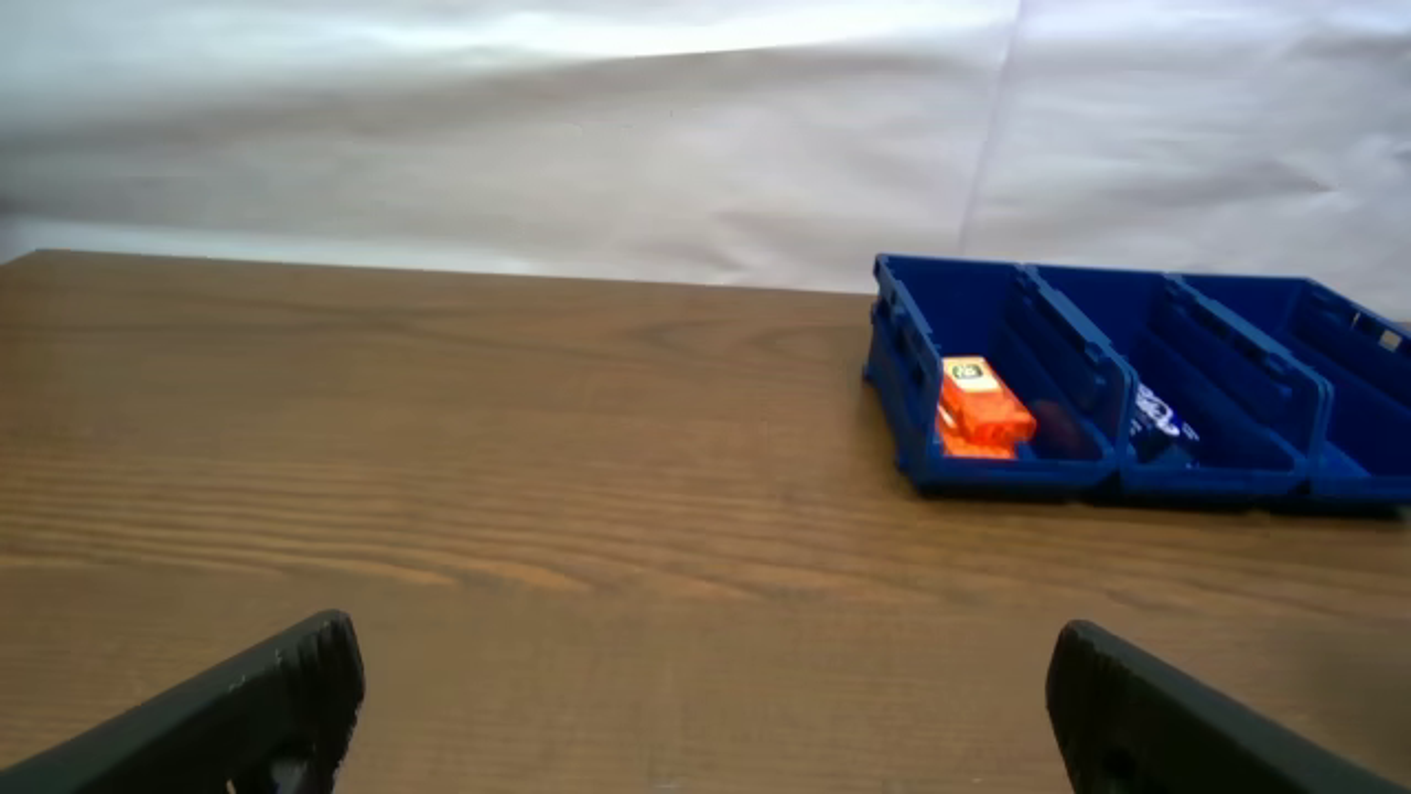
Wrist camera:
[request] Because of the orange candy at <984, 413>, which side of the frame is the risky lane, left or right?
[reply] right
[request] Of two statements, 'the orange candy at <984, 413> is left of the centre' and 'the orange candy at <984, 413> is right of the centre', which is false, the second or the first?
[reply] the first
